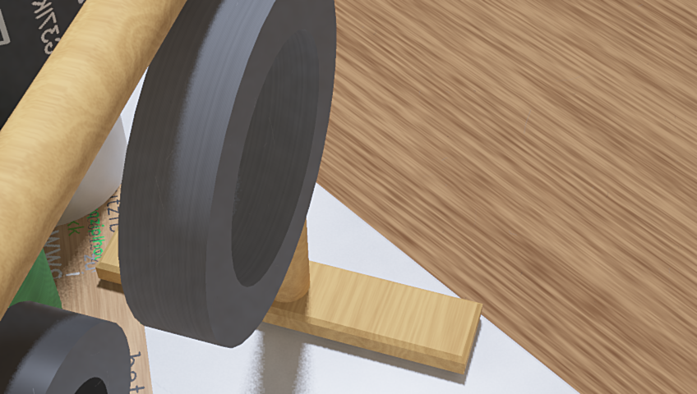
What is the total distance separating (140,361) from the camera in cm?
49.6

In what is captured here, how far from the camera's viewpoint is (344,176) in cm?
142.7

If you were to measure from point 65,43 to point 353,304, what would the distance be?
253 millimetres

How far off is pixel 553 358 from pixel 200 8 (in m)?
1.017

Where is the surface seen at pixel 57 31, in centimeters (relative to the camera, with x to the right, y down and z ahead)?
(-11.1, -6.3, 46.4)

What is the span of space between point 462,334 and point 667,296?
0.884 meters

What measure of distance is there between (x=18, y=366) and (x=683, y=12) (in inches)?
57.94

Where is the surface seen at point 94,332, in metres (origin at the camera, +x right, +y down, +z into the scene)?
(-0.054, 0.029, 0.259)

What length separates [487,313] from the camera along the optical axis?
1306mm

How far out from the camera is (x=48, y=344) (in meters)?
0.249

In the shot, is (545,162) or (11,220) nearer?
(11,220)

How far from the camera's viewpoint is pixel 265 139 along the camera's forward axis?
391 mm

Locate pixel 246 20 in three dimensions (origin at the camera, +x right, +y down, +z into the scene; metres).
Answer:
(-0.026, -0.044, 0.307)

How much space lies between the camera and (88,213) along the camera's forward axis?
54.3 centimetres

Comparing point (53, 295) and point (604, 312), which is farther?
point (604, 312)

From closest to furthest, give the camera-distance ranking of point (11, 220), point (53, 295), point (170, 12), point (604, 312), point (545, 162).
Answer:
point (11, 220) < point (170, 12) < point (53, 295) < point (604, 312) < point (545, 162)

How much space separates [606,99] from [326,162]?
1.176 feet

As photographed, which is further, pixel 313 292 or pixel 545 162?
pixel 545 162

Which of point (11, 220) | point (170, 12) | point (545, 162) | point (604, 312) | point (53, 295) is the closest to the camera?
point (11, 220)

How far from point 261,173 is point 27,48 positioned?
4.92 inches

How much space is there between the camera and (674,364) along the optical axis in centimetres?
126.6

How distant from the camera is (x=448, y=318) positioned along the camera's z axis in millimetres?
493

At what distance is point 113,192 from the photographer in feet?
1.803
